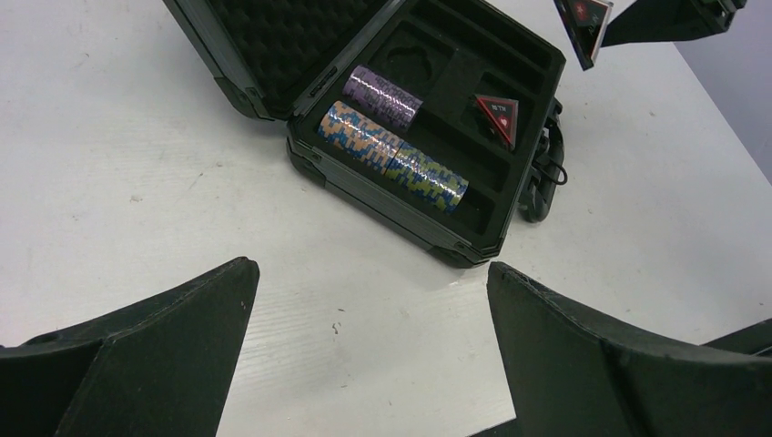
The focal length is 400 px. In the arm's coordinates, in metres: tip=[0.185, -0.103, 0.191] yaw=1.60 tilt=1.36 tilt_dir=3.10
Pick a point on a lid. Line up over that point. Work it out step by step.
Lid: at (290, 34)
Where the gripper would land: (302, 344)
Error right in the picture ≈ -0.045 m
Error up in the picture ≈ 0.232 m
Picture right, in the arm's axes = (cos(yaw), sin(yaw)) = (cos(1.60), sin(1.60)) = (-0.029, 1.000)
Picture up, in the arm's axes = (-sin(yaw), cos(yaw)) = (-1.000, -0.029)
Move = error right × picture right + error up × picture up = -0.045 × (-0.029, 1.000) + 0.232 × (-1.000, -0.029) = (-0.231, -0.052) m
Target = tip + move = (0.185, -0.103) + (-0.231, -0.052) = (-0.046, -0.155) m
Distance to move = √((-0.231)² + (-0.052)²) = 0.237 m
Lined up already (within 0.02 m)? 0.237 ≥ 0.02, so no
